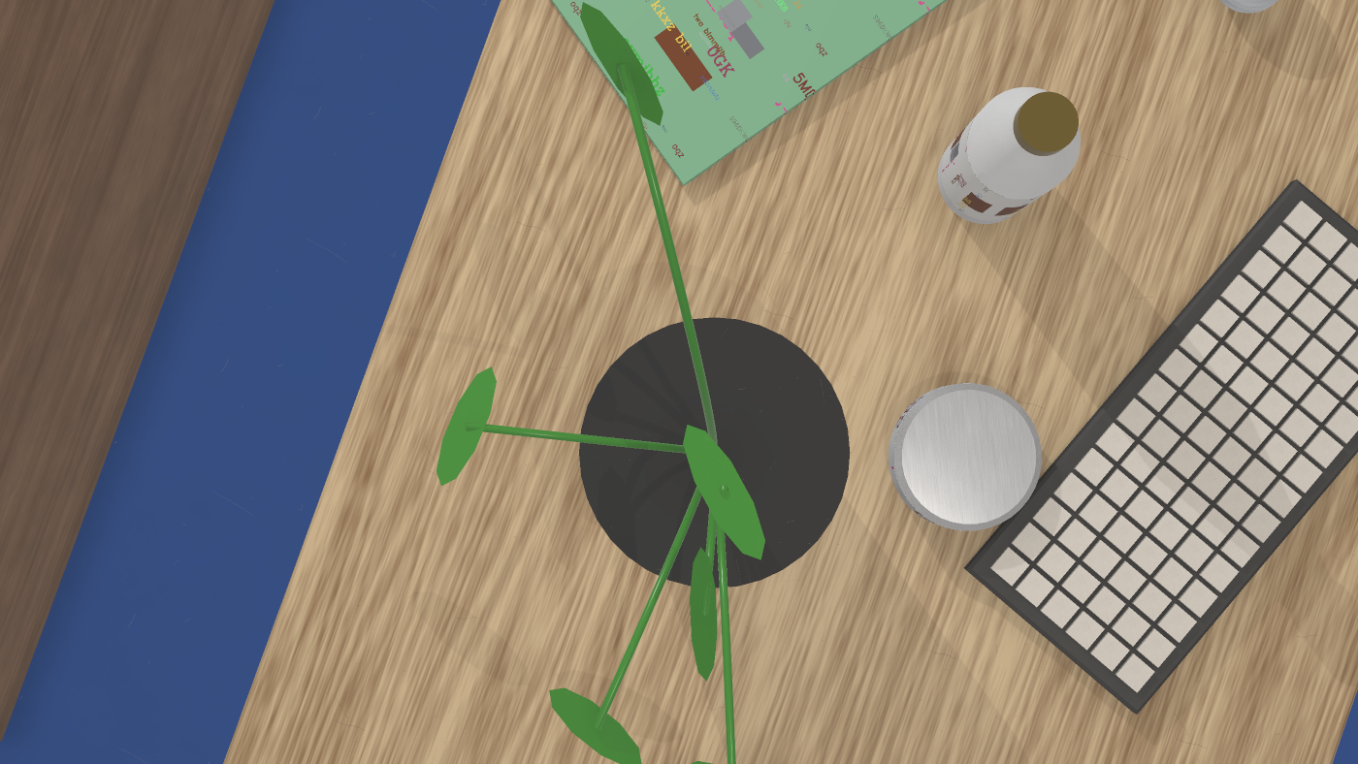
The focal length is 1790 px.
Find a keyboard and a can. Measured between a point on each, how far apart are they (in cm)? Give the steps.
Keyboard: at (1194, 459), depth ≈ 104.2 cm
Can: at (965, 457), depth ≈ 102.4 cm
Gap in the image plane ≈ 13.6 cm
Depth gap = 104.2 − 102.4 = 1.8 cm
Straight-line distance = √(gap in the image plane² + depth gap²) = √(13.6² + 1.8²) = 13.7 cm
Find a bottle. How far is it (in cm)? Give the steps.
Position in the image: (1010, 154)
Edge pixels: (974, 118), (1047, 191)
Span in pixels = √((1047 − 974)² + (191 − 118)²) = 103 px
True span ≈ 5.4 cm
Distance = focal length × true span ÷ span in pixels = 1790 × 5.4 ÷ 103 = 93.8 cm
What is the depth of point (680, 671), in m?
1.054
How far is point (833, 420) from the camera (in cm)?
93.2
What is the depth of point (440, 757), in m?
1.052
